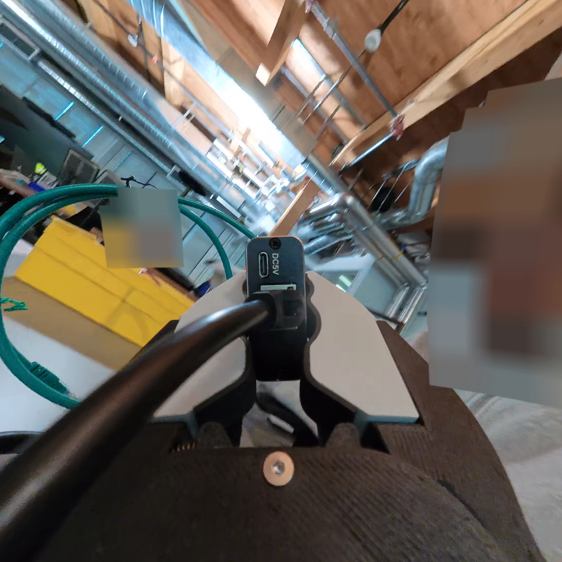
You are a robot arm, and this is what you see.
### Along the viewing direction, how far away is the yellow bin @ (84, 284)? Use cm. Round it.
41 cm.

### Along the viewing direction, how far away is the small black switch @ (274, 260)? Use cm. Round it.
9 cm.

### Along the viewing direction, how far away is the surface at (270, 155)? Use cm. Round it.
313 cm.

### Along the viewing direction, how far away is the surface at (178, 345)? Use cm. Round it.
6 cm.

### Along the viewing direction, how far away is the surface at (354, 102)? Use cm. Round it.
290 cm.

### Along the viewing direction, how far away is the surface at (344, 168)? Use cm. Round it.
297 cm.

